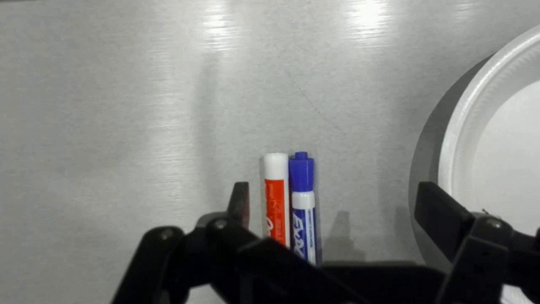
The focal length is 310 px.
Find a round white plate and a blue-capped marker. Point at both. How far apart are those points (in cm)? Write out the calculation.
Round white plate: at (490, 151), depth ≈ 22.7 cm
Blue-capped marker: at (301, 164), depth ≈ 21.7 cm
Gap across the image ≈ 14.0 cm
Depth gap = 22.7 − 21.7 = 1.0 cm
Distance = √(gap across the image² + depth gap²) = √(14.0² + 1.0²) = 14.0 cm
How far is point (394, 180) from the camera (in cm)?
23.3
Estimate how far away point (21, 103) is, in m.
0.23
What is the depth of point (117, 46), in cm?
23.1
